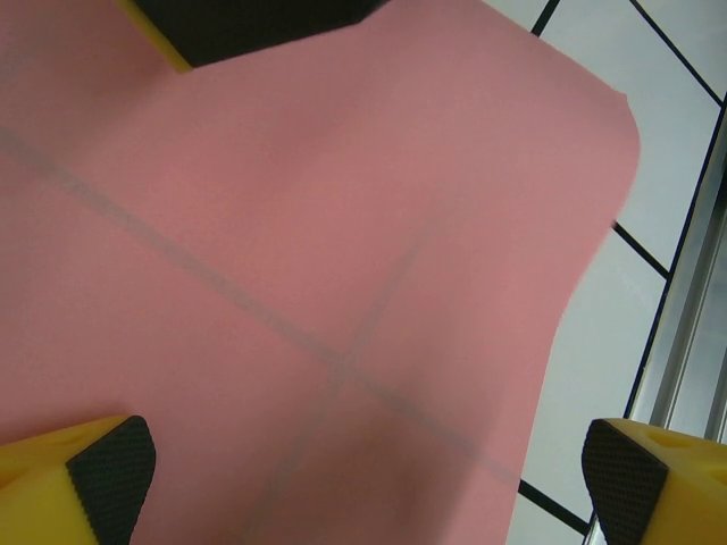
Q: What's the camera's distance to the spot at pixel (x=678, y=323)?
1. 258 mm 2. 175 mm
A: 2.
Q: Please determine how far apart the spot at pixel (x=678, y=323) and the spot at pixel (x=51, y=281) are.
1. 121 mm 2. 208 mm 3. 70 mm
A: 2.
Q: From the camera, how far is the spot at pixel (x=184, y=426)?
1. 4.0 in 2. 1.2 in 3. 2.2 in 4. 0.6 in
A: 1.
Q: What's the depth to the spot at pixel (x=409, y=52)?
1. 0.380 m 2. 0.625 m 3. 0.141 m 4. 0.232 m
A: 3.
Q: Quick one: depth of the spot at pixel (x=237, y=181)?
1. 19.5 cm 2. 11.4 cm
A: 2.
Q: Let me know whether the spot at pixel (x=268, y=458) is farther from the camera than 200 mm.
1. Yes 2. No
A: 2.
